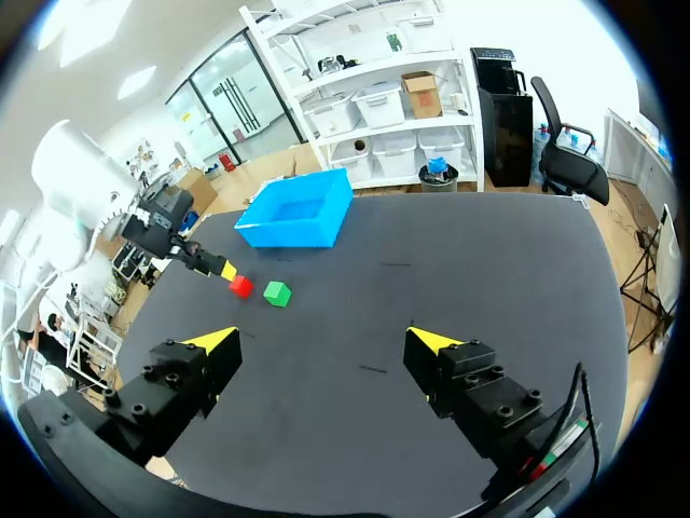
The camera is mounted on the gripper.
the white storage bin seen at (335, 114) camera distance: 1.238 m.
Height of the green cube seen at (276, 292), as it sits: 0.028 m.
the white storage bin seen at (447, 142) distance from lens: 1.260 m.
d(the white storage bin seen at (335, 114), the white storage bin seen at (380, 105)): 0.295 m.
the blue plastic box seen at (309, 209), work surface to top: 0.072 m.
